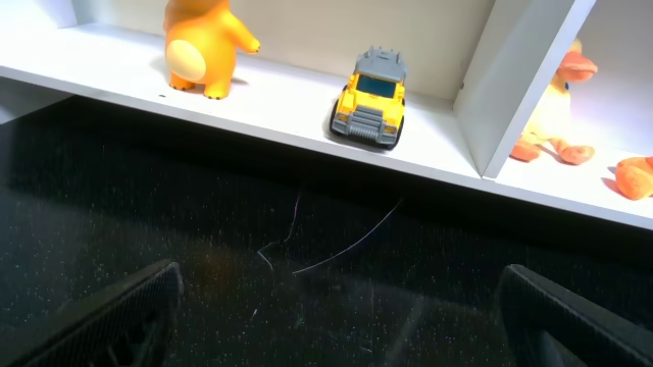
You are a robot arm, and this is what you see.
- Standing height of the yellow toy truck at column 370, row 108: 3 in
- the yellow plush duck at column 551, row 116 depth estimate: 13 in
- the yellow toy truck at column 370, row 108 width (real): 2 in
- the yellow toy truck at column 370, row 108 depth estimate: 11 in
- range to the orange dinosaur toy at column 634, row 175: 12 in
